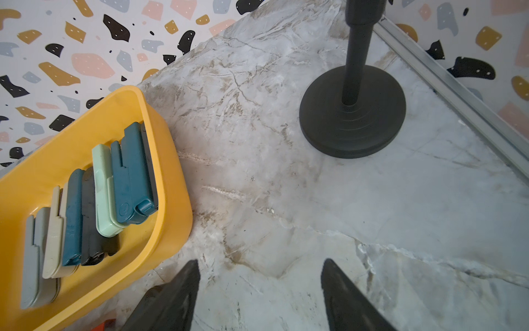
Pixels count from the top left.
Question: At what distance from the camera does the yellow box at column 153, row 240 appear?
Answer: 16.8 centimetres.

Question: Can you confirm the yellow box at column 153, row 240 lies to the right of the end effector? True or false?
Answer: False.

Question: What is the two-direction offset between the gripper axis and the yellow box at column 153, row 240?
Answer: 9.9 centimetres to the left, then 4.5 centimetres down.

